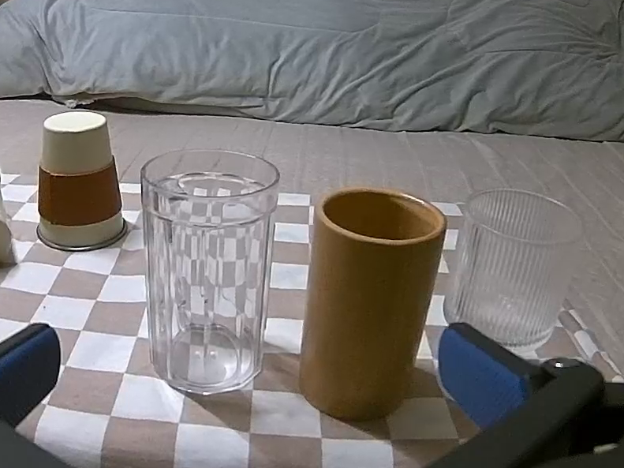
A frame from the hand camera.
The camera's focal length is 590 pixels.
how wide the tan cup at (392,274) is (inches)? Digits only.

2.5

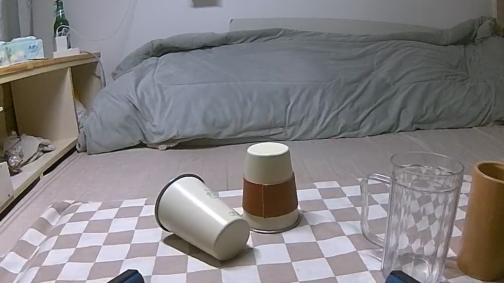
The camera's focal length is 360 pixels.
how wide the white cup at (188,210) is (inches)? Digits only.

2.5

